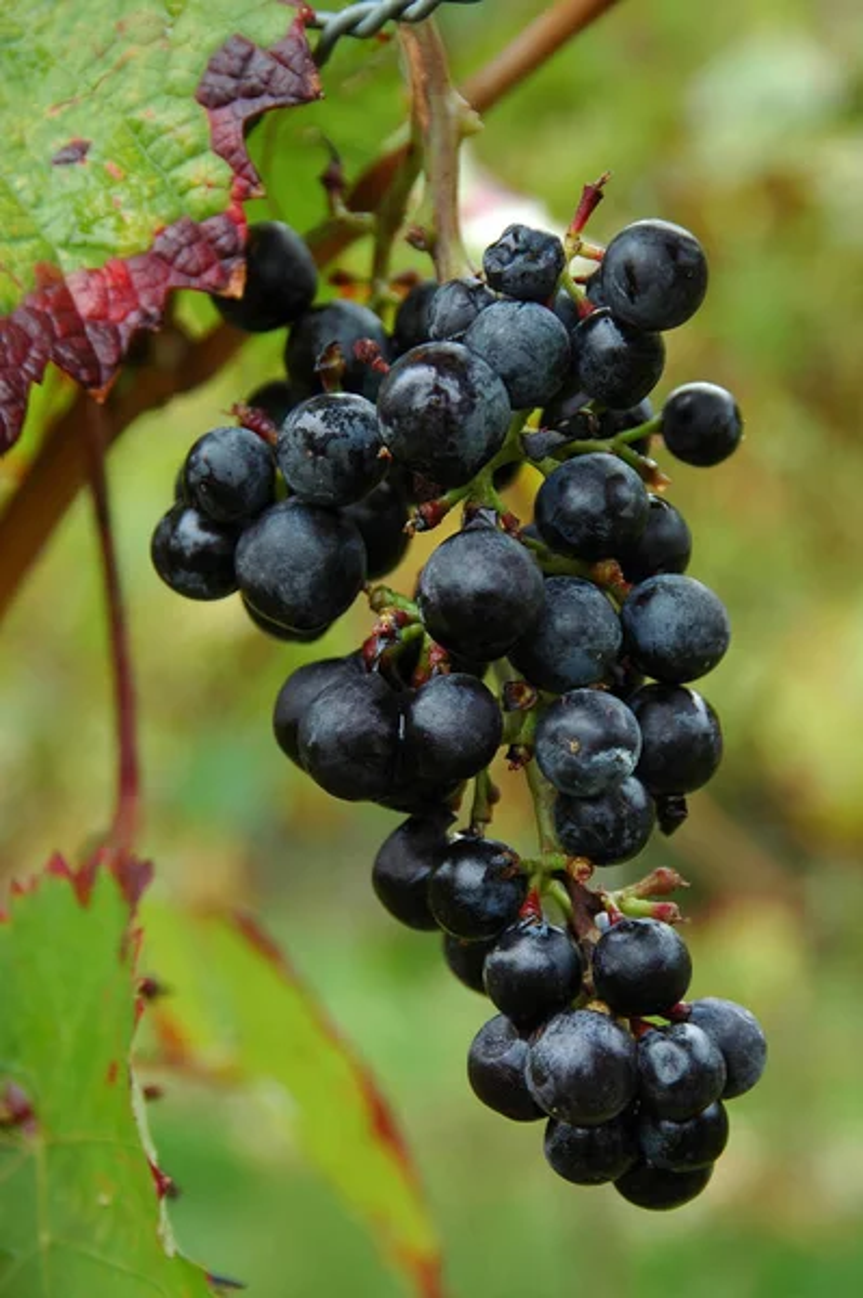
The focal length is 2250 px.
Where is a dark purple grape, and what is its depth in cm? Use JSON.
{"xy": [444, 412], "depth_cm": 24.6}
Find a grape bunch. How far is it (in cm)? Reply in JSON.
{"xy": [507, 626], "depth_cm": 24.6}
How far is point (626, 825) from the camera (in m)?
0.254
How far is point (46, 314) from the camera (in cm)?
27.1
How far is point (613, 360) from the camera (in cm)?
25.8
